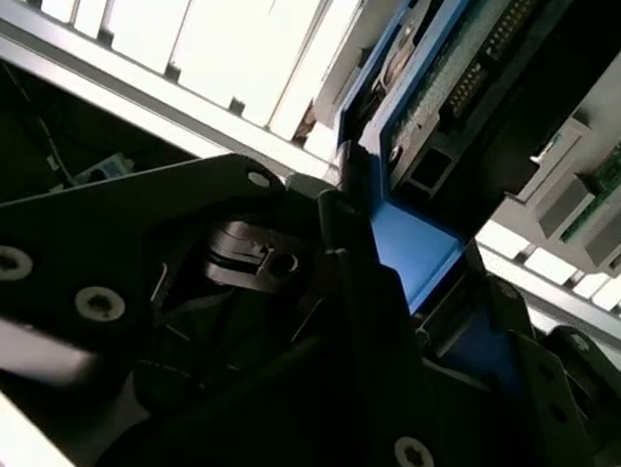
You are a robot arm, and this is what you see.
* **the disk @ [488, 32] distance from lens:** 111 mm
* **distance camera to the point at [49, 158]:** 1305 mm
* **the point at [257, 204] → the point at [315, 312] length:** 25 mm
* **depth reading for the point at [149, 227]:** 86 mm
* **estimated 3D distance, the point at [149, 227] to the disk @ [488, 32]:** 81 mm
* **camera range to the point at [480, 180]:** 115 mm
* **the point at [315, 312] camera depth:** 97 mm
* **measured depth of the point at [93, 375]:** 67 mm
